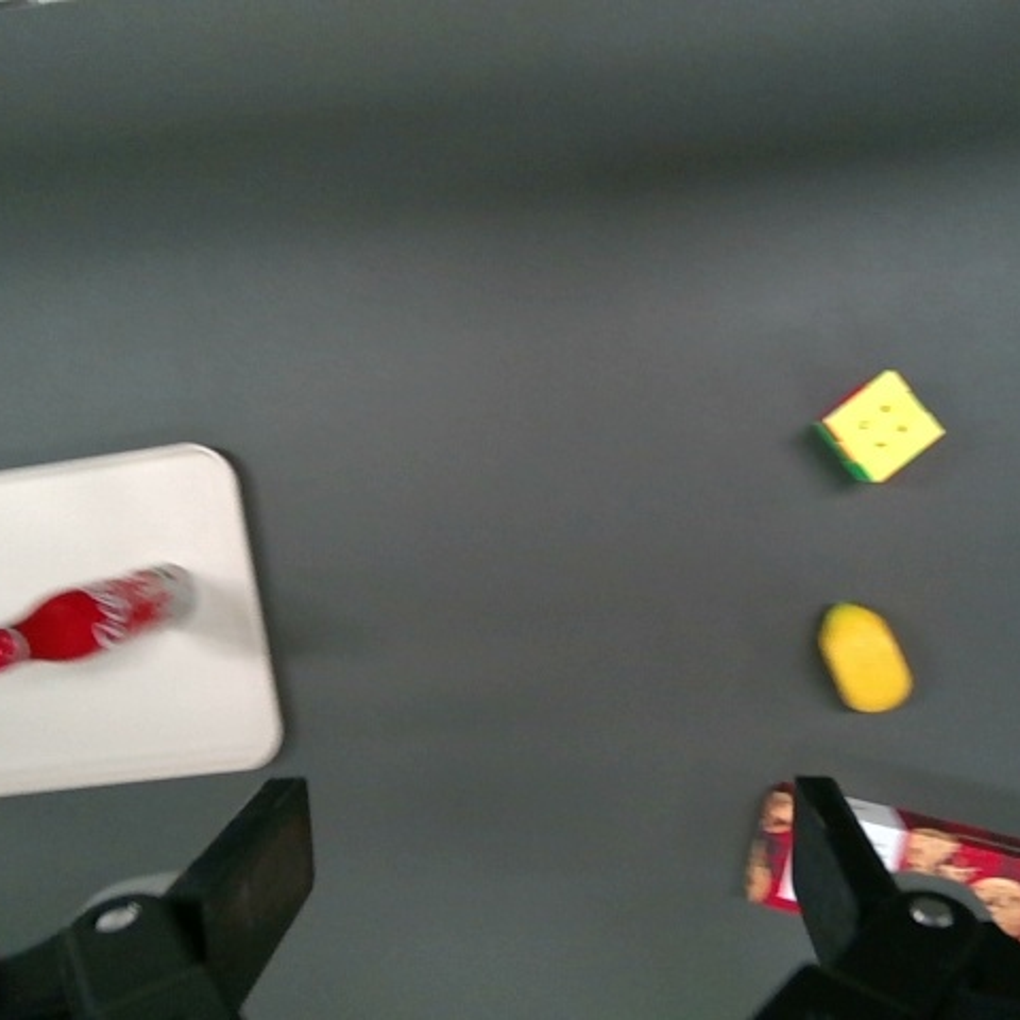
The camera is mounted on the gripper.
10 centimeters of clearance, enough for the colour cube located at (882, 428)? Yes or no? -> Yes.
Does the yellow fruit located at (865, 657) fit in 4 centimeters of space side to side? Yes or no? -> No.
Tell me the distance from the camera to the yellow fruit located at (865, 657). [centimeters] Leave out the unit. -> 57.4
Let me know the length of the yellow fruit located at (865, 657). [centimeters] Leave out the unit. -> 8.2
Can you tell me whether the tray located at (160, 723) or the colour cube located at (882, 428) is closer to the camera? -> colour cube
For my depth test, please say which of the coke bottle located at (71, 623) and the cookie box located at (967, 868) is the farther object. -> cookie box
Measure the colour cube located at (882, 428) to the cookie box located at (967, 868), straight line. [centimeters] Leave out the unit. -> 32.5
